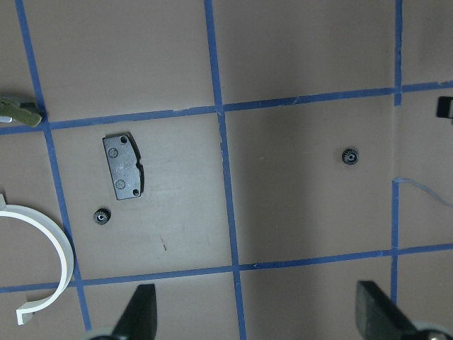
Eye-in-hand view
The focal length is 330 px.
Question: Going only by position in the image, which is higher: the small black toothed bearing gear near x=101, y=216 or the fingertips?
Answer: the small black toothed bearing gear near x=101, y=216

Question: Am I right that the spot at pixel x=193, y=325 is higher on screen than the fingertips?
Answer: no

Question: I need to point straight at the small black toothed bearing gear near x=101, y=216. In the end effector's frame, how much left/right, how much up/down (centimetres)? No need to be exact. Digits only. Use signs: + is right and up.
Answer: [-20, -4]

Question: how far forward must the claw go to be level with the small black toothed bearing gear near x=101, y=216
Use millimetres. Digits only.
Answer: 308

